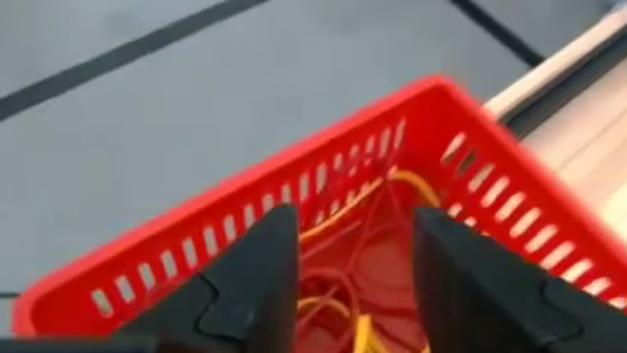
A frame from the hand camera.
- please estimate depth for the spot at pixel [47, 40]
No need to be exact.
- ~1.6 metres
- please estimate depth for the spot at pixel [297, 90]
No need to be exact.
- ~1.5 metres
- please estimate depth for the spot at pixel [132, 191]
No need to be exact.
- ~1.3 metres
- please estimate depth for the spot at pixel [318, 177]
No need to be exact.
- ~0.2 metres
- please estimate depth for the spot at pixel [47, 156]
No need to be exact.
- ~1.4 metres
- please estimate depth for the spot at pixel [83, 139]
No need to be exact.
- ~1.4 metres
- Find the real distance, not the image one, between the spot at pixel [268, 327] and the spot at pixel [132, 191]. No need to be exact.
- ~1.3 metres
- Please compute the straight-line distance between the spot at pixel [83, 139] and the spot at pixel [318, 177]. No need to be exact.
- ~1.3 metres
